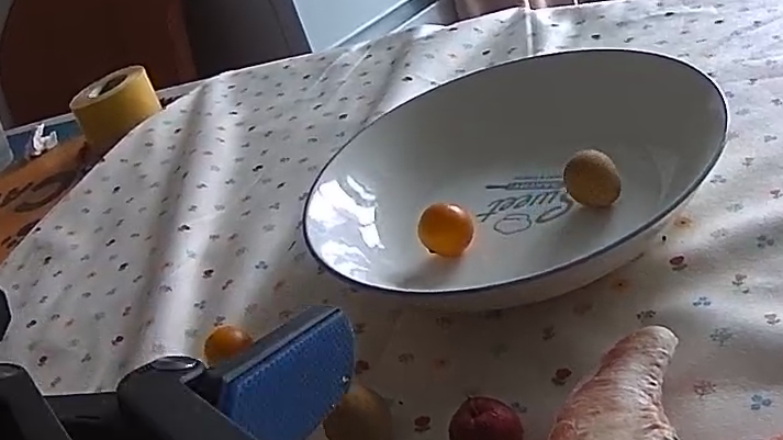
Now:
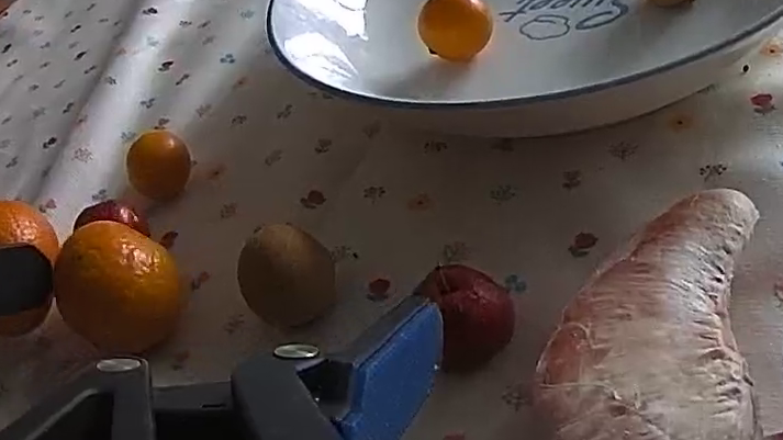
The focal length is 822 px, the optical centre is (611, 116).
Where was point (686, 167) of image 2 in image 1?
[627, 315]
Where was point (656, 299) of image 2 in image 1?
[614, 400]
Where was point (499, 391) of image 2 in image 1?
out of view
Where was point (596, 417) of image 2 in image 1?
out of view
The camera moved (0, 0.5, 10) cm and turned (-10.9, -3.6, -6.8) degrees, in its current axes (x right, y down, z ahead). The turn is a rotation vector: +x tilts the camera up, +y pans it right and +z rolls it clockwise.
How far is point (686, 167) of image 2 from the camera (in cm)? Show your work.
Match in image 1: (627, 315)
Lens distortion: small
With the camera's turn undone = (627, 315) rotated by (10.9, 3.6, 6.8) degrees = (664, 159)
Shift in x = 664 - 686 = -22 px
Pixels from centre = 664 - 611 = 53 px
Depth = (focal length * move right - pixels from centre * move ahead) / shift = (822 * 0 - 53 * 10) / (-22) = (0 - 530) / (-22) = -530 / (-22) = 24.1 cm
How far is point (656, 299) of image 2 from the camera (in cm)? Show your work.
Match in image 1: (614, 400)
Lens distortion: too large to triangulate
Depth ≈ 16.9 cm
